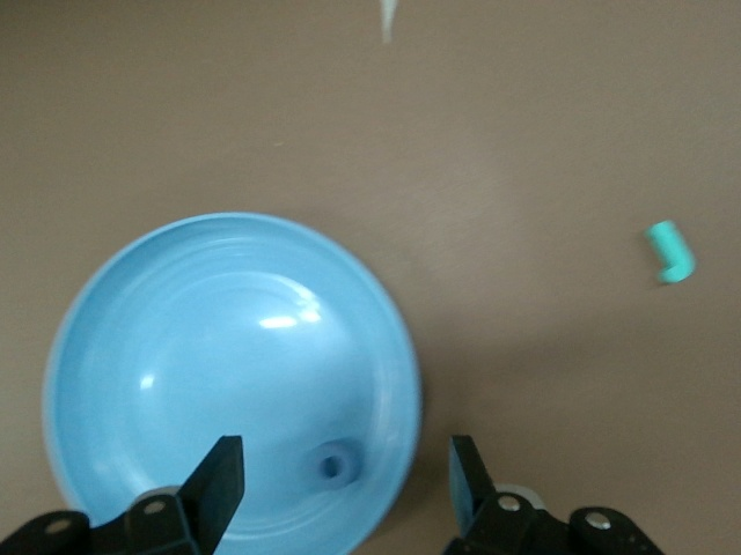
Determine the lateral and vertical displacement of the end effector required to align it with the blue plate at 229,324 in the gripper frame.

Left by 7.2 centimeters, up by 3.0 centimeters

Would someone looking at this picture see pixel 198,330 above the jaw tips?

Yes

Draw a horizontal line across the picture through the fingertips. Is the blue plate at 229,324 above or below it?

Above

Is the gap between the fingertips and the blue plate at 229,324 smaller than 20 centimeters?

Yes

